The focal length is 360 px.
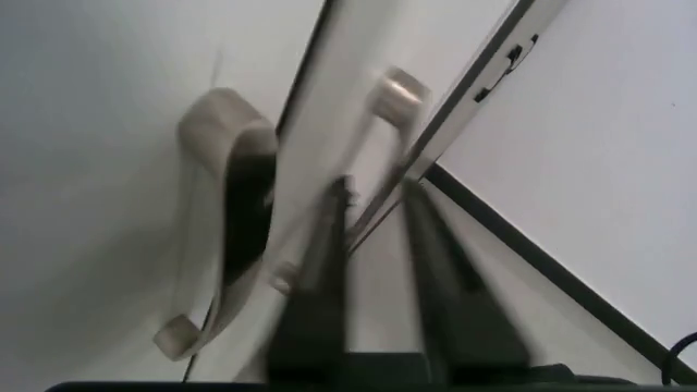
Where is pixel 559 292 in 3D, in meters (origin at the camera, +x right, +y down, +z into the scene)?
(0.528, 0.225, 0.877)

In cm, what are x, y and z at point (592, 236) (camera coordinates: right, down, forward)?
(56.8, 8.1, 81.3)

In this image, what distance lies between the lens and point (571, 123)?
723mm

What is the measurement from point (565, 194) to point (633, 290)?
0.27 m

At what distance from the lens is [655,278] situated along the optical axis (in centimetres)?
78.3

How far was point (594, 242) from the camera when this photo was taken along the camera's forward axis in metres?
0.82

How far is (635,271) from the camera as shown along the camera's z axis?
0.81 meters

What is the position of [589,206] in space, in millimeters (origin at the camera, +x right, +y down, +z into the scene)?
(545, 11, 791)

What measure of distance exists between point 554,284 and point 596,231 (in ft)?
0.54

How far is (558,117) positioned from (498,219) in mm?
276

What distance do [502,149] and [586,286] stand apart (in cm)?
40.0

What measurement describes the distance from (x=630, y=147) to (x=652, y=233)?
0.730 ft

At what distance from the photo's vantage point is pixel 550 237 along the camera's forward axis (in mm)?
848

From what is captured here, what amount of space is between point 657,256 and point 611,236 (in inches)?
3.54

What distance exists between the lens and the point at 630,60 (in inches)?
24.75

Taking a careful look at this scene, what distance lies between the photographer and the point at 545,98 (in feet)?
2.35

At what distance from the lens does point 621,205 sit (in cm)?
78.1

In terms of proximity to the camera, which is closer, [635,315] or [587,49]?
[587,49]

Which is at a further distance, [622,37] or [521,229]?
[521,229]

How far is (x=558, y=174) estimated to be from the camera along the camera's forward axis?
0.79 metres

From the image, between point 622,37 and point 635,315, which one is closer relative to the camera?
point 622,37
